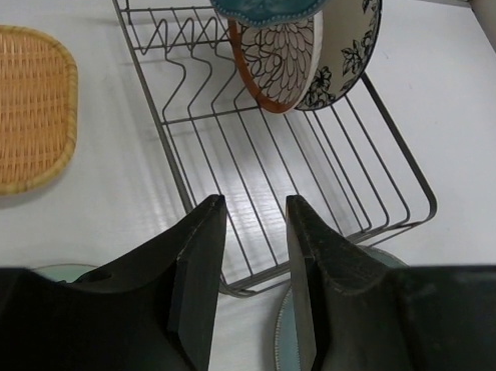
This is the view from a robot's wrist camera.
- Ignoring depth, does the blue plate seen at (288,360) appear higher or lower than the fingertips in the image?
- Lower.
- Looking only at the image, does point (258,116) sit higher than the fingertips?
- Yes.
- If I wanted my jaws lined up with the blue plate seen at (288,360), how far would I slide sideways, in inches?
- Right: 1.0 in.
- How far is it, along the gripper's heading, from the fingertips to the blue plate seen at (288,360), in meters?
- 0.005 m.
